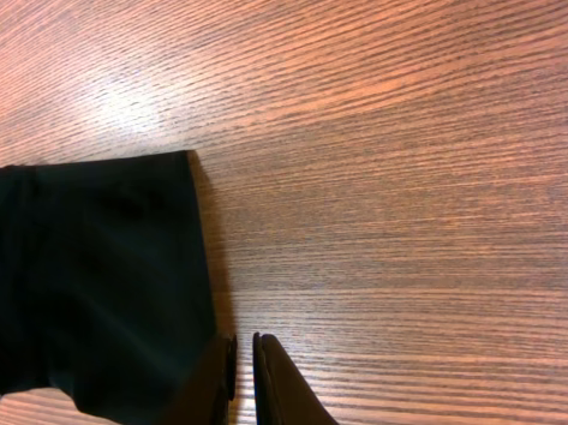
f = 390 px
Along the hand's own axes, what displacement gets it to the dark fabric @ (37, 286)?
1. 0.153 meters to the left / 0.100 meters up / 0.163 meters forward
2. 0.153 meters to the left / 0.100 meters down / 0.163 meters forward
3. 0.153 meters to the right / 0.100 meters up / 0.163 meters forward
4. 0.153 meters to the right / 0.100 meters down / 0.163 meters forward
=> 2. 0.153 meters to the left / 0.100 meters down / 0.163 meters forward
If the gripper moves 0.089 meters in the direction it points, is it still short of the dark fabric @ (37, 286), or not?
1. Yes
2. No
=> 1. Yes
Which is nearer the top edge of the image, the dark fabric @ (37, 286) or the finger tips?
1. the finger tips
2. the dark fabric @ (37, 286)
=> 2. the dark fabric @ (37, 286)
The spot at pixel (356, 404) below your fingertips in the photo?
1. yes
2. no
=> 1. yes
